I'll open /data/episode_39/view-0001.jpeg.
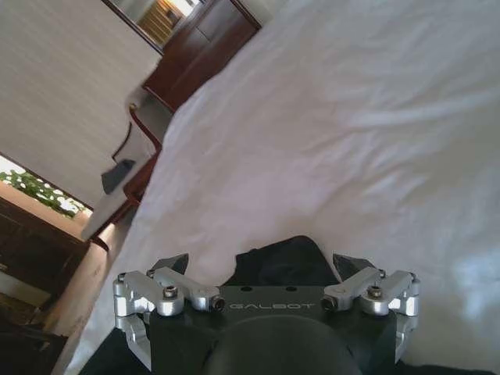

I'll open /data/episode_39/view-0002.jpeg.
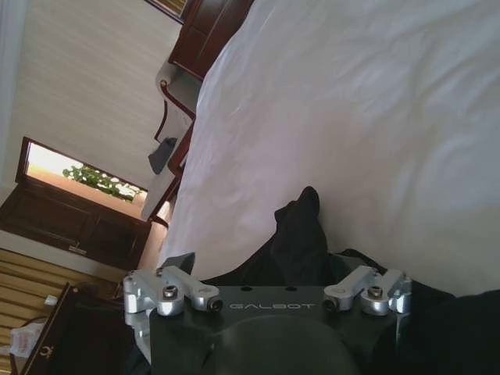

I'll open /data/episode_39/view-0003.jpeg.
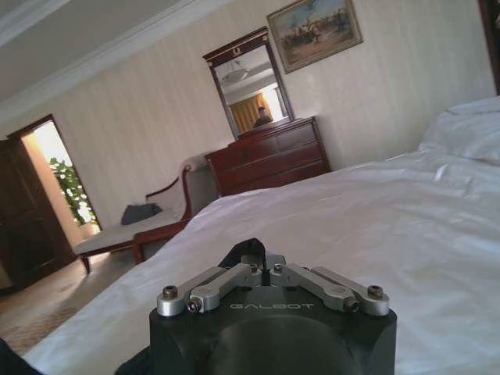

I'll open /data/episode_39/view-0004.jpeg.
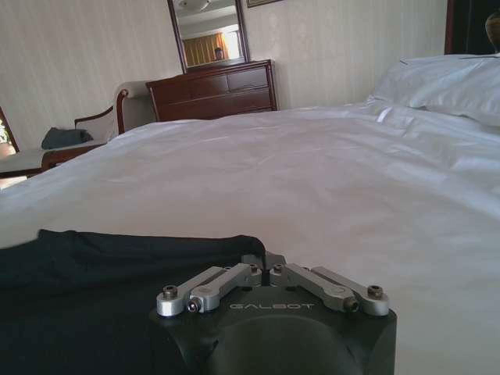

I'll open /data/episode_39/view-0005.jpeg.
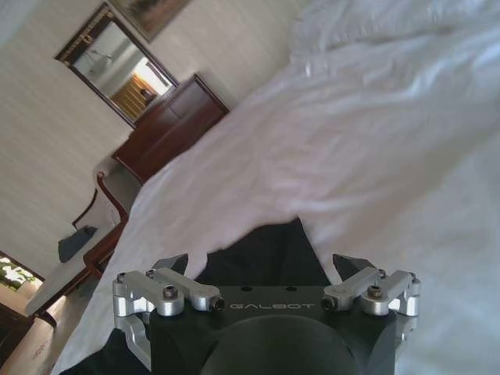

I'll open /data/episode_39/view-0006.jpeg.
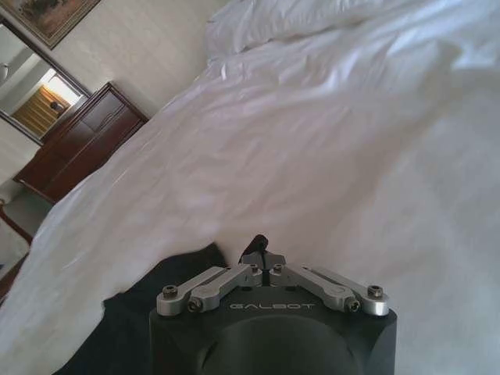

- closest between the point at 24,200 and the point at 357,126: The point at 357,126
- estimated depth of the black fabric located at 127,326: 0.4 m
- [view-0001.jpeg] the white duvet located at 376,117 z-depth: 0.4 m
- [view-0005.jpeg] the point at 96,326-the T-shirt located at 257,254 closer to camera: The T-shirt located at 257,254
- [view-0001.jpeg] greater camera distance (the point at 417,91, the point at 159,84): The point at 159,84
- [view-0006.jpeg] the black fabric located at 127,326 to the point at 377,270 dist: 0.3 m
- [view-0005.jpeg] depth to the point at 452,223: 0.3 m
